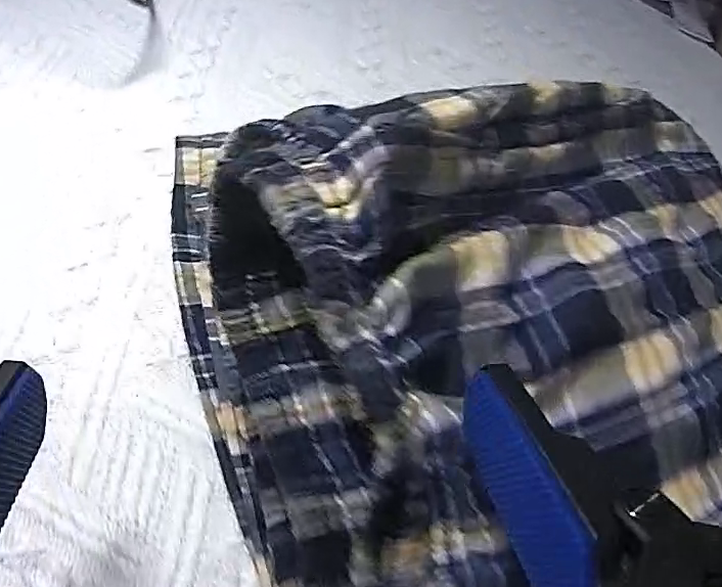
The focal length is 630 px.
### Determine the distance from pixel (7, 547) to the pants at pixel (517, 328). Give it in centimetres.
about 14.1 centimetres

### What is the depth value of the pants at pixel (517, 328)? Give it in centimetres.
about 15.4 centimetres

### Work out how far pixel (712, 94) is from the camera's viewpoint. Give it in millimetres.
about 380 millimetres

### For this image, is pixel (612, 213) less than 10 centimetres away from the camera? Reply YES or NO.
NO

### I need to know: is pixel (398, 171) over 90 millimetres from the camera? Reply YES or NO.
YES

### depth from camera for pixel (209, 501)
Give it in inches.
about 6.2 inches

